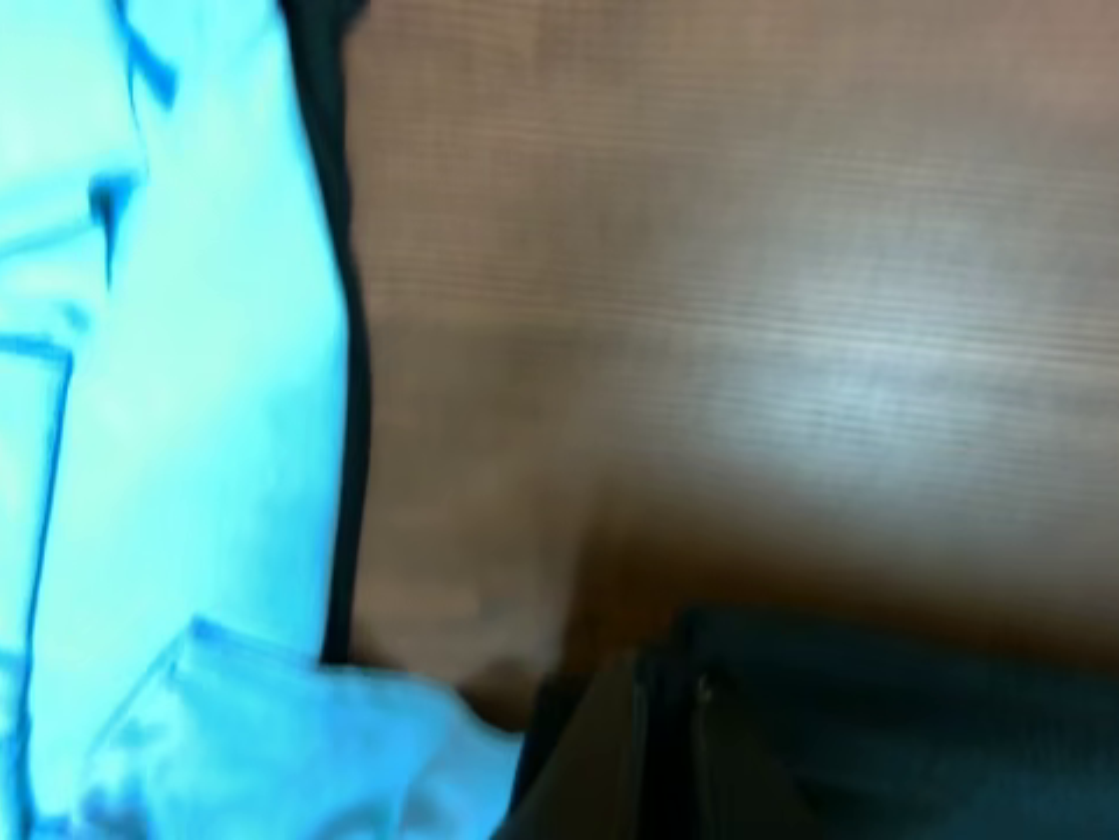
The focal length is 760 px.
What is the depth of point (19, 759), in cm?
23.0
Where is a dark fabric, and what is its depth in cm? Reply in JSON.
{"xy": [325, 101], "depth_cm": 24.1}
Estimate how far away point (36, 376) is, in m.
0.23
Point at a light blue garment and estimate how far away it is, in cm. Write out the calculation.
Position in the image: (194, 502)
Opposite edges: (69, 398), (340, 427)
Size in pixels = √((340 − 69)² + (427 − 398)²) = 273 px
True size ≈ 8.0 cm
Distance from the camera = focal length × true size ÷ size in pixels = 760 × 8.0 ÷ 273 = 22.3 cm
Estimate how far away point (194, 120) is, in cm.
22.2
